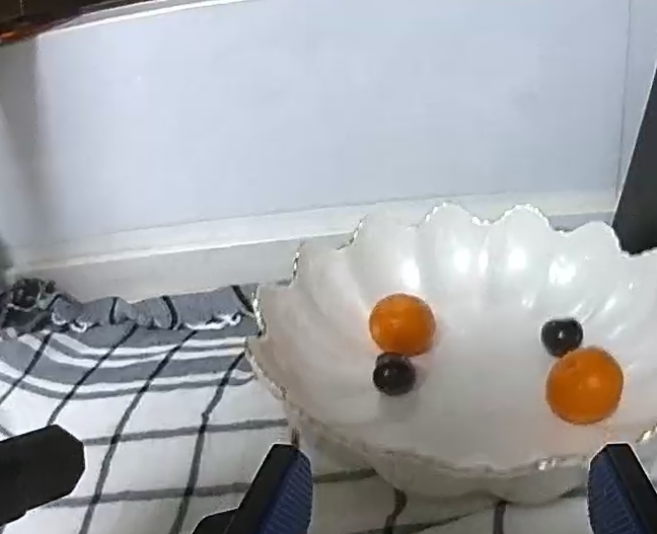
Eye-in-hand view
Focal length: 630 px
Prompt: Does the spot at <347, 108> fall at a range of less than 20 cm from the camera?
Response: No

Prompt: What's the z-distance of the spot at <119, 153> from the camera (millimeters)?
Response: 515 mm, roughly.

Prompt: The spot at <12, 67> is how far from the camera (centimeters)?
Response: The spot at <12, 67> sits about 47.4 cm away.

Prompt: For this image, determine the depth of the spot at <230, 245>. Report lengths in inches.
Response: The spot at <230, 245> sits about 21.2 in away.

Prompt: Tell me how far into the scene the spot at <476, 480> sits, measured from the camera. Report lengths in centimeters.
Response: Maybe 25.8 cm.

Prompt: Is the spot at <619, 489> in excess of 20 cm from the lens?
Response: No

